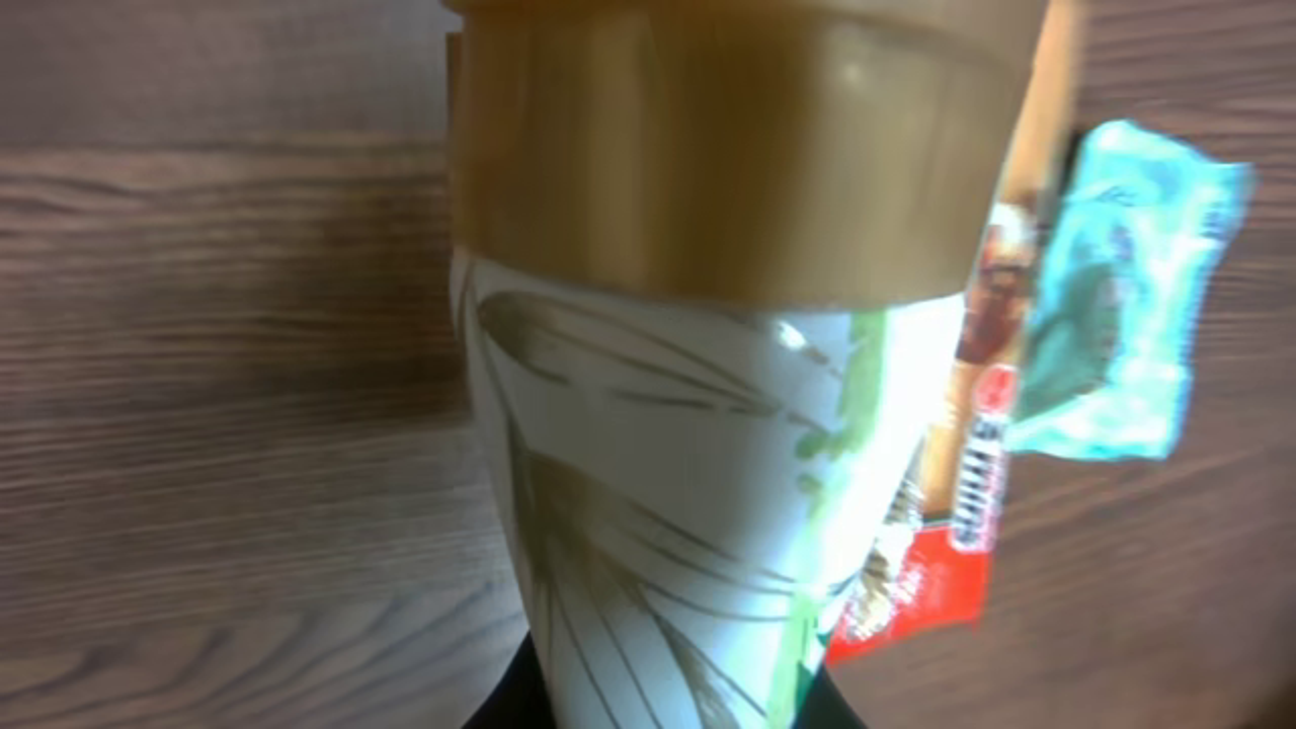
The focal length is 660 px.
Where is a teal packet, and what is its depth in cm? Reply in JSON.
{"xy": [1155, 205], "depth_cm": 23.7}
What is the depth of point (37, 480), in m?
0.209
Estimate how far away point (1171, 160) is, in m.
0.241
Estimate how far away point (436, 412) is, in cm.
23.0
